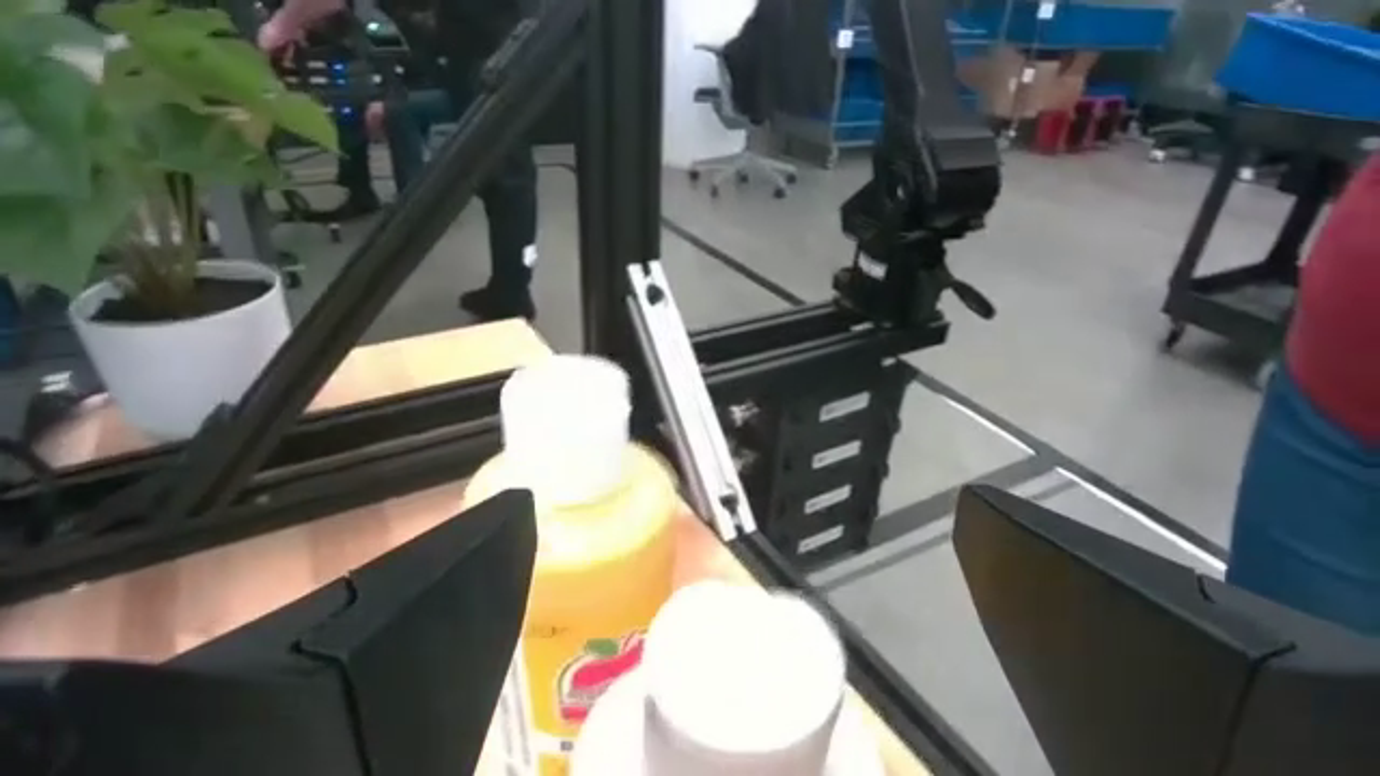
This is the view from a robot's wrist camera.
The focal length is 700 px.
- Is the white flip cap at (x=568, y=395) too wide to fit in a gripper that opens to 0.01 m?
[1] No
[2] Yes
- 2
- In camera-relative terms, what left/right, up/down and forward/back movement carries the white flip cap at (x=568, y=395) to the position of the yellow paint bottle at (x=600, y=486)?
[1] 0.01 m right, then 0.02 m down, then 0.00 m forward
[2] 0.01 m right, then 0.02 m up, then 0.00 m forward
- 1
